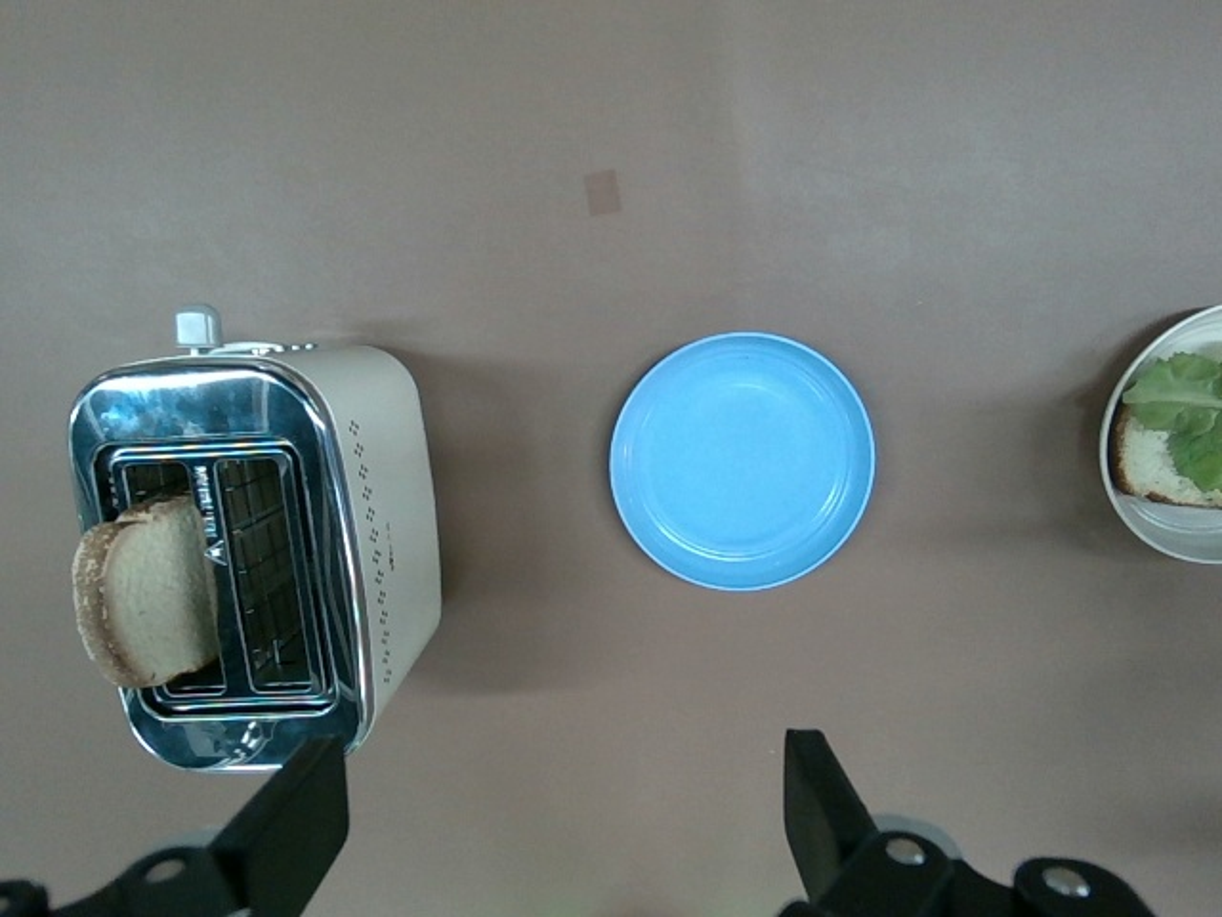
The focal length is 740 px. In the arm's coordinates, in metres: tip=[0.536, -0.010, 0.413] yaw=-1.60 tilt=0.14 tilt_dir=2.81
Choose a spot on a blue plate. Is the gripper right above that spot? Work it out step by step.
Blue plate: at (745, 440)
Where the gripper would land: (625, 431)
Error right in the picture ≈ 0.091 m
Error up in the picture ≈ -0.010 m
Picture right, in the arm's axes = (cos(yaw), sin(yaw)) = (cos(-1.60), sin(-1.60)) = (-0.029, -1.000)
Picture up, in the arm's axes = (-sin(yaw), cos(yaw)) = (1.000, -0.029)
Move = error right × picture right + error up × picture up = 0.091 × (-0.029, -1.000) + (-0.010) × (1.000, -0.029) = (-0.013, -0.091) m
Goal = tip + move = (0.536, -0.010) + (-0.013, -0.091) = (0.523, -0.101) m
Distance to move = √((-0.013)² + (-0.091)²) = 0.092 m
Lined up (within 0.02 m)? 0.092 ≥ 0.02, so no
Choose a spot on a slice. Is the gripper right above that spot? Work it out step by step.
Slice: at (142, 572)
Where the gripper would land: (625, 431)
Error right in the picture ≈ -0.254 m
Error up in the picture ≈ -0.039 m
Picture right, in the arm's axes = (cos(yaw), sin(yaw)) = (cos(-1.60), sin(-1.60)) = (-0.029, -1.000)
Picture up, in the arm's axes = (-sin(yaw), cos(yaw)) = (1.000, -0.029)
Move = error right × picture right + error up × picture up = -0.254 × (-0.029, -1.000) + (-0.039) × (1.000, -0.029) = (-0.032, 0.255) m
Goal = tip + move = (0.536, -0.010) + (-0.032, 0.255) = (0.504, 0.245) m
Distance to move = √((-0.032)² + 0.255²) = 0.257 m
Lined up (within 0.02 m)? 0.257 ≥ 0.02, so no
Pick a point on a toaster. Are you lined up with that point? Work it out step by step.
Toaster: at (294, 444)
Where the gripper would land: (625, 431)
Error right in the picture ≈ -0.173 m
Error up in the picture ≈ 0.025 m
Picture right, in the arm's axes = (cos(yaw), sin(yaw)) = (cos(-1.60), sin(-1.60)) = (-0.029, -1.000)
Picture up, in the arm's axes = (-sin(yaw), cos(yaw)) = (1.000, -0.029)
Move = error right × picture right + error up × picture up = -0.173 × (-0.029, -1.000) + 0.025 × (1.000, -0.029) = (0.030, 0.172) m
Goal = tip + move = (0.536, -0.010) + (0.030, 0.172) = (0.566, 0.162) m
Distance to move = √(0.030² + 0.172²) = 0.175 m
Lined up (within 0.02 m)? 0.175 ≥ 0.02, so no
